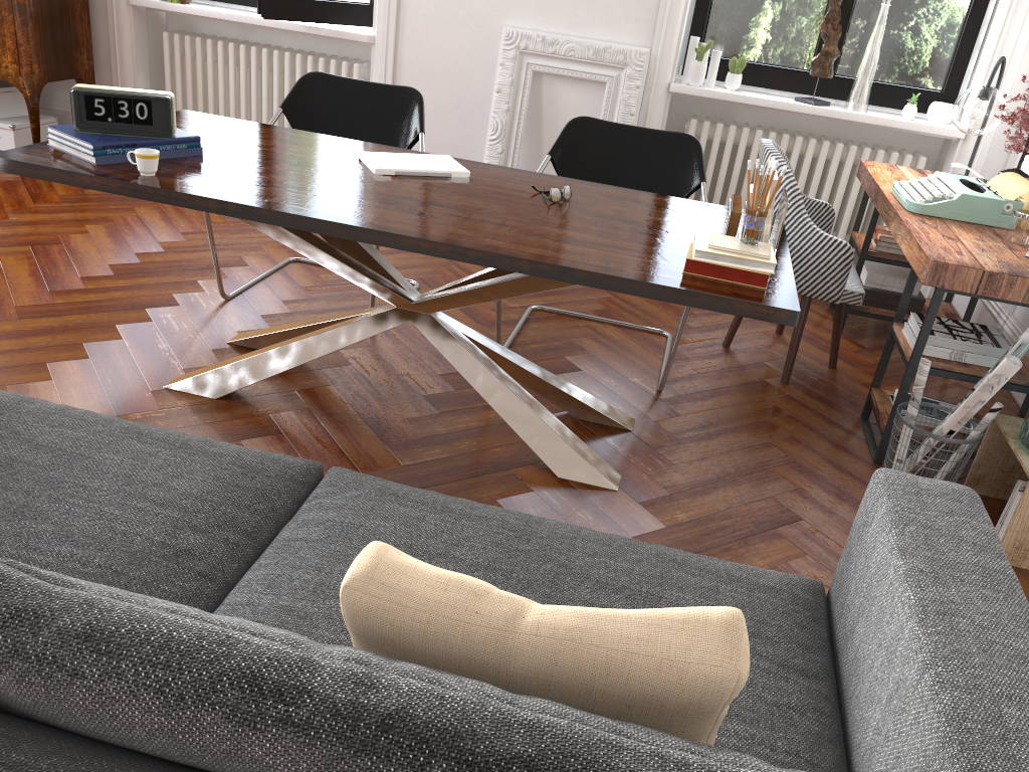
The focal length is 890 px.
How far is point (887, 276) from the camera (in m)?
4.308
